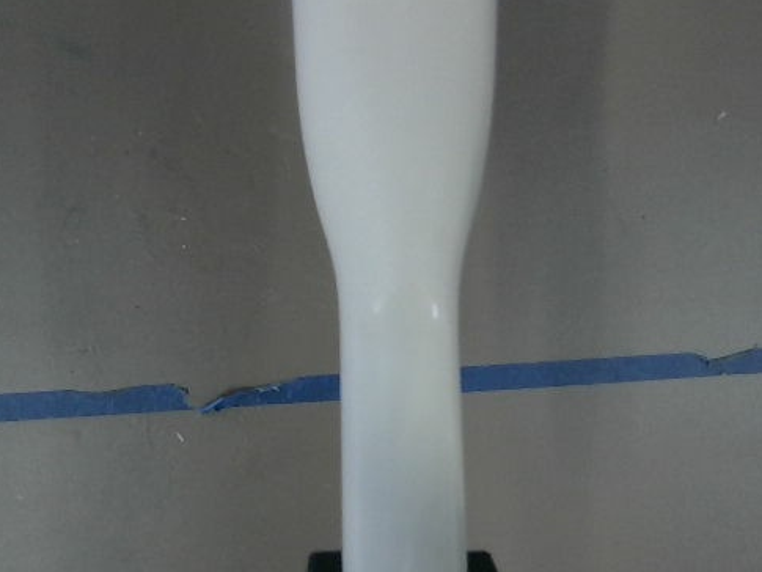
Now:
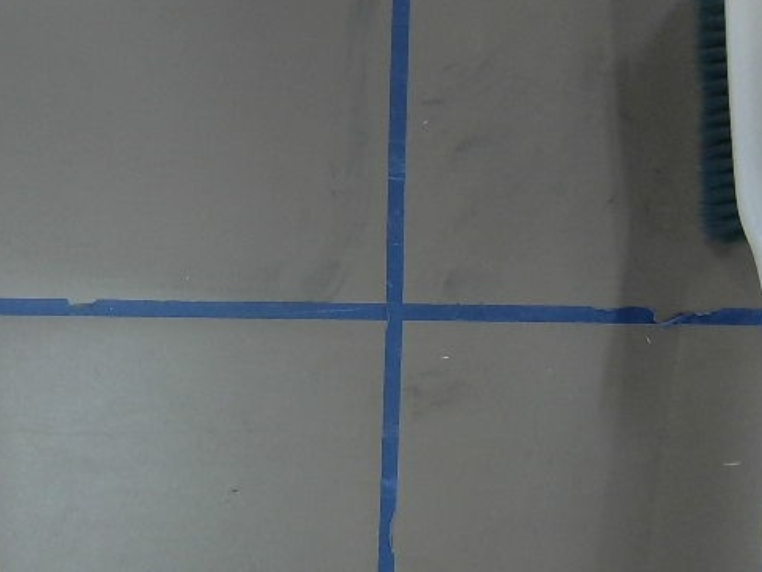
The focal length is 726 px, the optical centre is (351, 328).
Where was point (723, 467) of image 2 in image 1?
out of view
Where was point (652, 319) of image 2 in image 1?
[184, 403]
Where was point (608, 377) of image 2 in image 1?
[122, 501]
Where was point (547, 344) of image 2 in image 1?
[4, 458]
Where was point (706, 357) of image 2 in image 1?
[283, 456]
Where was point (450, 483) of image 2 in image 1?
out of view
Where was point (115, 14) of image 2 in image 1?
out of view
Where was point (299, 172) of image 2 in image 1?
out of view
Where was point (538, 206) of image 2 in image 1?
out of view
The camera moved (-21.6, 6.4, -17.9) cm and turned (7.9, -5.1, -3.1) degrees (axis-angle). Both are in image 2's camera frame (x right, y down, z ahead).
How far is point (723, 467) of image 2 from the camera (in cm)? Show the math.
Match in image 1: out of view, so can't triangulate
Depth ≈ 44.0 cm
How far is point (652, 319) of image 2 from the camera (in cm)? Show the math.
Match in image 1: (184, 403)
Lens distortion: small
With the camera's turn undone = (184, 403) rotated by (-7.9, 5.1, 3.1) degrees = (241, 497)
Shift in x = 241 - 652 = -411 px
Pixels from centre = 241 - 351 = -110 px
Depth = (focal length · move right - pixels from centre · move ahead) / shift = (726 · (-21.6) - (-110) · (-17.9)) / (-411) = (-15681.6 - 1969) / (-411) = -17650.6 / (-411) = 42.9 cm
